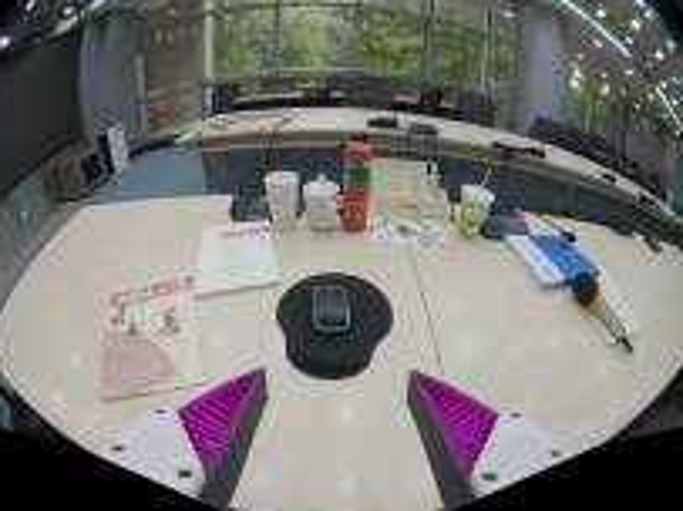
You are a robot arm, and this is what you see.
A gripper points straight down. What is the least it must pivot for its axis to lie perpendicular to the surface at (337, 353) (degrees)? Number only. 3
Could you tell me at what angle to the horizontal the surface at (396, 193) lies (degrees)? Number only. 25
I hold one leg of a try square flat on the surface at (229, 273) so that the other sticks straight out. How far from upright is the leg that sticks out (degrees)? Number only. 2
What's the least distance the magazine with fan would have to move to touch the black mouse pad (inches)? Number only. 5.7
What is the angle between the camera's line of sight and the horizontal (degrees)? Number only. 37
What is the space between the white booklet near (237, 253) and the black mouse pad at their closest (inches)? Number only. 1.5
